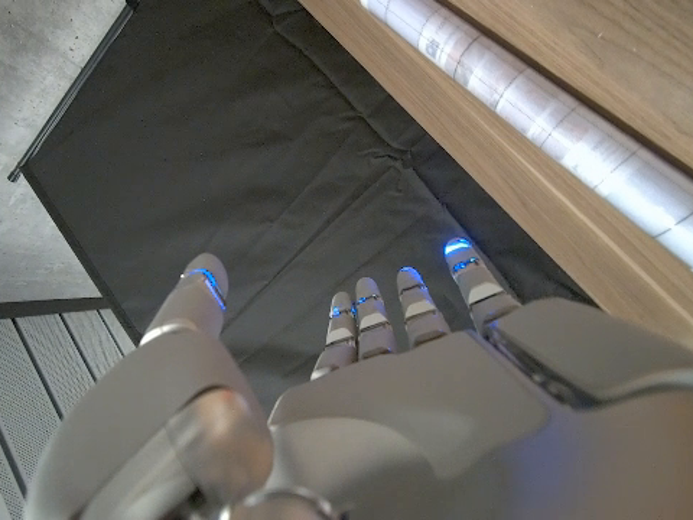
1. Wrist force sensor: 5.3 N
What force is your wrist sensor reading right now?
My wrist force sensor reads 5.3 N.
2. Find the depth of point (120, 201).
About 0.783 m.
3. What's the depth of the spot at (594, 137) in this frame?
About 0.271 m.
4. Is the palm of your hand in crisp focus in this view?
No, the palm looks soft and blurry because it is so close to the camera.
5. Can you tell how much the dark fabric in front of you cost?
No, I can't tell its price from what I see.
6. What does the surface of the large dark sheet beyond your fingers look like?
It is creased and wrinkled, with several long fold lines running across it.
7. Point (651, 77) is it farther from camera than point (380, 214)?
No.
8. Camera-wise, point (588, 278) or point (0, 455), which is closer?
Point (588, 278).
